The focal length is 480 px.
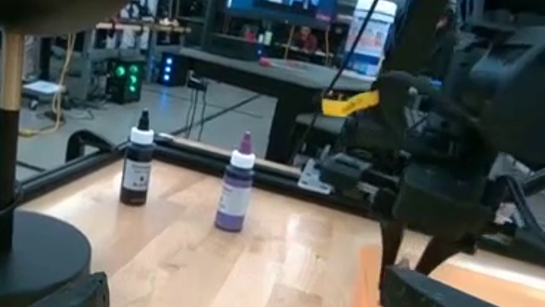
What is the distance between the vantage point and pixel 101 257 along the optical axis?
0.45 metres

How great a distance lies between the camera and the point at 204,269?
47.4 cm

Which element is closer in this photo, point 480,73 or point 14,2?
point 14,2

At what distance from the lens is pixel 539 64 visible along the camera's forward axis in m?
0.30

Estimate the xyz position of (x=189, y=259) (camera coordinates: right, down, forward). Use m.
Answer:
(-0.087, 0.111, 0.487)

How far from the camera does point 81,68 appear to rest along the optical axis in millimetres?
3683

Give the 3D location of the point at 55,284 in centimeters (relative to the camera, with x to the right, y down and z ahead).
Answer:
(-16.8, 10.1, 34.3)

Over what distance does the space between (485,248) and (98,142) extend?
59.2 cm

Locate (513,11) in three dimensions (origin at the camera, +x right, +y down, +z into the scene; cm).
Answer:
(15.7, -9.4, 35.6)

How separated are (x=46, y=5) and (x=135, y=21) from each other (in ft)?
12.45

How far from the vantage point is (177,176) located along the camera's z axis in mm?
734

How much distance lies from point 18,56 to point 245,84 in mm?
934

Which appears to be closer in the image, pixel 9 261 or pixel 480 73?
pixel 480 73

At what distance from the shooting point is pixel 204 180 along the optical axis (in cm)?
74.0

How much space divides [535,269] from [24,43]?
2.261ft

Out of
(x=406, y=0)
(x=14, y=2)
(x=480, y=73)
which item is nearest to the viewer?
(x=14, y=2)

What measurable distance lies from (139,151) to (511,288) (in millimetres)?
476

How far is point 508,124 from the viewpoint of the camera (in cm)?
30.2

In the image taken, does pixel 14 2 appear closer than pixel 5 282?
Yes

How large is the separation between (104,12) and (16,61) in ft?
0.26

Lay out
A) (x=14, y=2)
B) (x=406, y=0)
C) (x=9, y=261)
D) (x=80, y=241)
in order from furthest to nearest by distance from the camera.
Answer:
(x=406, y=0), (x=80, y=241), (x=9, y=261), (x=14, y=2)

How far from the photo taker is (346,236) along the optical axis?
0.65m

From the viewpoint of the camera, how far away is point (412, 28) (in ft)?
2.07
